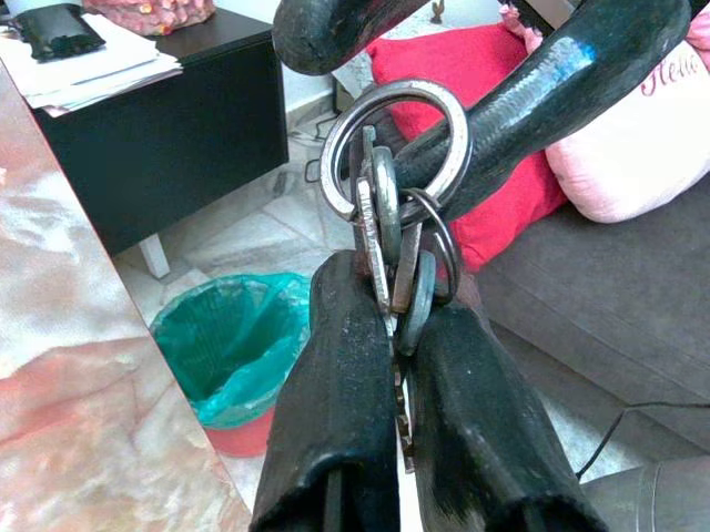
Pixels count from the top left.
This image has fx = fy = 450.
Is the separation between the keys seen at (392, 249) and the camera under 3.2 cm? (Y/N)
N
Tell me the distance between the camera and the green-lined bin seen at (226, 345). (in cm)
83.7
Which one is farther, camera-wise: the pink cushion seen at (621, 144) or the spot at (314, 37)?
pink cushion seen at (621, 144)
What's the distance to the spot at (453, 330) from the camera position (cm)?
7.0
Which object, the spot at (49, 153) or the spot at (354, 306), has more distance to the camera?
spot at (49, 153)
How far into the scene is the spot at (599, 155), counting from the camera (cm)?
59.4
